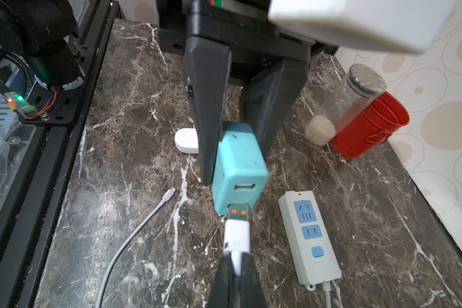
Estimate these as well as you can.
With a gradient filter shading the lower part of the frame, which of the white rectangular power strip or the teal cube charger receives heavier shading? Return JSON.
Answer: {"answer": "the white rectangular power strip"}
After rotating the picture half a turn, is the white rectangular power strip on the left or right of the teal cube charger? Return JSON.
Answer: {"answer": "left"}
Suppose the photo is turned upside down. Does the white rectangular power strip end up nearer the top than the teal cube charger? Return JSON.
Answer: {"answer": "yes"}
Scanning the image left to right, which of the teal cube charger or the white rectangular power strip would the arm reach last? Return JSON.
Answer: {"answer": "the white rectangular power strip"}
